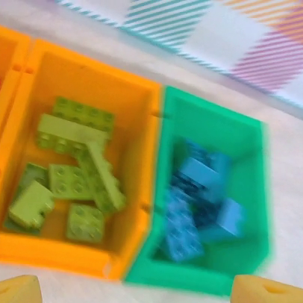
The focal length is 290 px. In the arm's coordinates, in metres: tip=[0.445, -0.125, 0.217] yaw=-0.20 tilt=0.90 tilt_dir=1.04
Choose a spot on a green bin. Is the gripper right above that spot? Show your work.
Green bin: pixel (184, 280)
Spot straight below the gripper: (51, 294)
Error right in the image ≈ 0.112 m
Error up in the image ≈ 0.012 m
Image right, in the arm's axes = (cos(yaw), sin(yaw)) = (cos(-0.20), sin(-0.20)) = (0.980, -0.199)
Image up, in the arm's axes = (-sin(yaw), cos(yaw)) = (0.199, 0.980)
Move = error right × image right + error up × image up = 0.112 × (0.980, -0.199) + 0.012 × (0.199, 0.980) = (0.112, -0.011) m
Goal = tip + move = (0.445, -0.125) + (0.112, -0.011) = (0.557, -0.136) m
Length of the move = √(0.112² + (-0.011)²) = 0.113 m
Lined up (within 0.02 m)? 0.113 ≥ 0.02, so no
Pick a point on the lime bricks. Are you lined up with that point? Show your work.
Lime bricks: pixel (74, 184)
Spot straight below the gripper: (51, 294)
Error right in the image ≈ 0.009 m
Error up in the image ≈ 0.097 m
Image right, in the arm's axes = (cos(yaw), sin(yaw)) = (cos(-0.20), sin(-0.20)) = (0.980, -0.199)
Image up, in the arm's axes = (-sin(yaw), cos(yaw)) = (0.199, 0.980)
Move = error right × image right + error up × image up = 0.009 × (0.980, -0.199) + 0.097 × (0.199, 0.980) = (0.028, 0.093) m
Goal = tip + move = (0.445, -0.125) + (0.028, 0.093) = (0.473, -0.032) m
Length of the move = √(0.028² + 0.093²) = 0.097 m
Lined up (within 0.02 m)? 0.097 ≥ 0.02, so no
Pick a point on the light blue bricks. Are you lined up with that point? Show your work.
Light blue bricks: pixel (198, 209)
Spot straight below the gripper: (51, 294)
Error right in the image ≈ 0.141 m
Error up in the image ≈ 0.086 m
Image right, in the arm's axes = (cos(yaw), sin(yaw)) = (cos(-0.20), sin(-0.20)) = (0.980, -0.199)
Image up, in the arm's axes = (-sin(yaw), cos(yaw)) = (0.199, 0.980)
Move = error right × image right + error up × image up = 0.141 × (0.980, -0.199) + 0.086 × (0.199, 0.980) = (0.155, 0.056) m
Goal = tip + move = (0.445, -0.125) + (0.155, 0.056) = (0.600, -0.069) m
Length of the move = √(0.155² + 0.056²) = 0.165 m
Lined up (within 0.02 m)? 0.165 ≥ 0.02, so no
